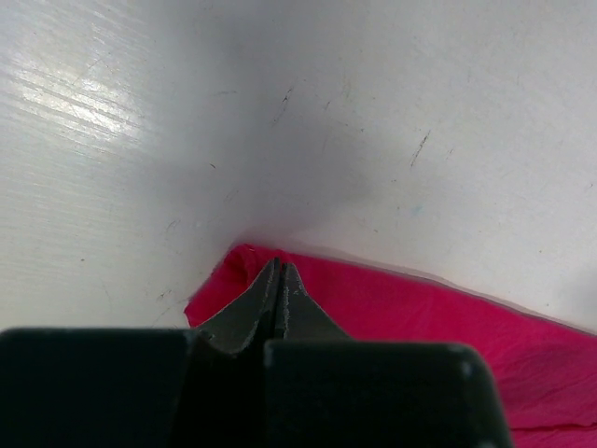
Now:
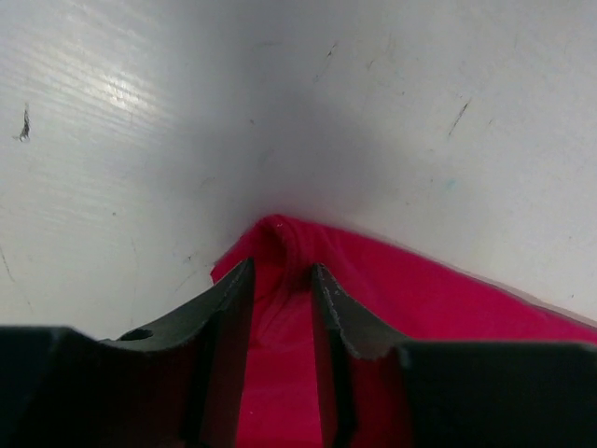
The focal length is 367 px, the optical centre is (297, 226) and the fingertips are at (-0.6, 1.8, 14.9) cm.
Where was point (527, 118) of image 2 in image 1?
[487, 145]
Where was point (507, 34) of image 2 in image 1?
[460, 70]
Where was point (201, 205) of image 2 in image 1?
[169, 246]
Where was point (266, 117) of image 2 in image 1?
[227, 160]
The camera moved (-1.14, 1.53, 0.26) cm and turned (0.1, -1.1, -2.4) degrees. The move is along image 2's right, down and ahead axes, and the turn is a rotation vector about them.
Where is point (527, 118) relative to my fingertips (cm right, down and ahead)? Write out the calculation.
Match in image 1: (487, 145)
Lens distortion: small
Without the rotation = (487, 145) rotated by (-0.1, 1.1, 2.4) degrees = (499, 153)
Disparity in y = 153 - 118 = 35 px
Pixels from centre = 153 - 226 = -73 px
Depth = (focal length × move down - pixels from centre × move ahead) / disparity = (367 × 1.53 - (-73) × 0.26) / 35 = (561.51 - (-18.98)) / 35 = 580.49 / 35 = 16.6 cm
Right of the camera ≈ 10.6 cm
Down from the camera ≈ -5.0 cm
Offset = (right, down, depth) - fingertips = (10.6, -5.0, 16.6) - (-0.6, 1.8, 14.9) = (11.2, -6.8, 1.7) cm
Would closing now pinch that exact spot? no
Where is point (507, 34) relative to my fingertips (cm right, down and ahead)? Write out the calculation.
Match in image 1: (460, 70)
Lens distortion: small
Without the rotation = (460, 70) rotated by (-0.1, 1.1, 2.4) degrees = (475, 77)
Disparity in y = 77 - 34 = 43 px
Pixels from centre = 77 - 226 = -149 px
Depth = (focal length × move down - pixels from centre × move ahead) / disparity = (367 × 1.53 - (-149) × 0.26) / 43 = (561.51 - (-38.74)) / 43 = 600.25 / 43 = 14.0 cm
Right of the camera ≈ 8.2 cm
Down from the camera ≈ -7.5 cm
Offset = (right, down, depth) - fingertips = (8.2, -7.5, 14.0) - (-0.6, 1.8, 14.9) = (8.8, -9.3, -0.9) cm
Would closing now pinch that exact spot? no
